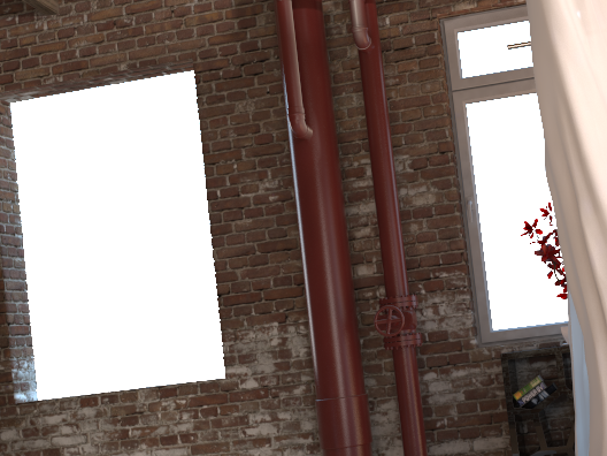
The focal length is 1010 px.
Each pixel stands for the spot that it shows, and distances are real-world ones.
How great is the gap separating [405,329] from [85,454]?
2.05 meters

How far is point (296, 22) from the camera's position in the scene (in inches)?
213

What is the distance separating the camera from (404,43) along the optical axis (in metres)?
5.54

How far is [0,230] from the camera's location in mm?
6234

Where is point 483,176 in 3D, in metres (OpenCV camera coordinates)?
(0.97, -0.28, 5.43)

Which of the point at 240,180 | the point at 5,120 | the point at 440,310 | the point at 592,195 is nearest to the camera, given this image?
the point at 592,195

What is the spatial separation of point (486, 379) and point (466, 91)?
156 cm

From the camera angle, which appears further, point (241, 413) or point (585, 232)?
point (241, 413)

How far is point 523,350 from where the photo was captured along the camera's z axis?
4.98 m

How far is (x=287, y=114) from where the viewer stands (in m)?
5.21

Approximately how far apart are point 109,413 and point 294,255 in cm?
140

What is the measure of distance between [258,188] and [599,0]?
13.2 ft

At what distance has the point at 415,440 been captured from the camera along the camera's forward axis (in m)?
5.08

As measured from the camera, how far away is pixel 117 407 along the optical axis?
19.3 ft

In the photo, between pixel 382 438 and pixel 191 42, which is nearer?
pixel 382 438

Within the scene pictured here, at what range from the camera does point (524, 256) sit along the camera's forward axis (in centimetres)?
532

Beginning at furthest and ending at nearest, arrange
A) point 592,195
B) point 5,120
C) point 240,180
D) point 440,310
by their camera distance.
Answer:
1. point 5,120
2. point 240,180
3. point 440,310
4. point 592,195

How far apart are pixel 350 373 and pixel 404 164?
1.17 metres

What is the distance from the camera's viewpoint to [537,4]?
180cm

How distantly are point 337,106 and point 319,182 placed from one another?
55cm

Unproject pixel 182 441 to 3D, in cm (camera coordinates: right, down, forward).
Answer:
(-66, 119, 575)

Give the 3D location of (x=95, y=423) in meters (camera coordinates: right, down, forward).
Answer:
(-1.16, 1.11, 5.92)

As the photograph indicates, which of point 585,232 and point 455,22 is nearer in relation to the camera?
point 585,232
